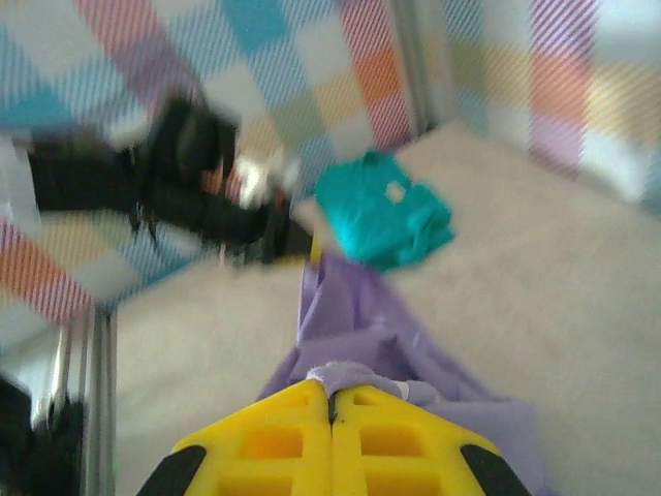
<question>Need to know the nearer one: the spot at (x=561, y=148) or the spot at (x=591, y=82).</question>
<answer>The spot at (x=591, y=82).</answer>
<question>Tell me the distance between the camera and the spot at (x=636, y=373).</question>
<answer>~364 mm.</answer>
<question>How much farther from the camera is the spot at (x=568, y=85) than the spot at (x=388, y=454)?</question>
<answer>~427 mm.</answer>
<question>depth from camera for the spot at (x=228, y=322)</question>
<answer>~584 mm.</answer>
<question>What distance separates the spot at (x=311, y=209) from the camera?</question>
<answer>~717 mm.</answer>
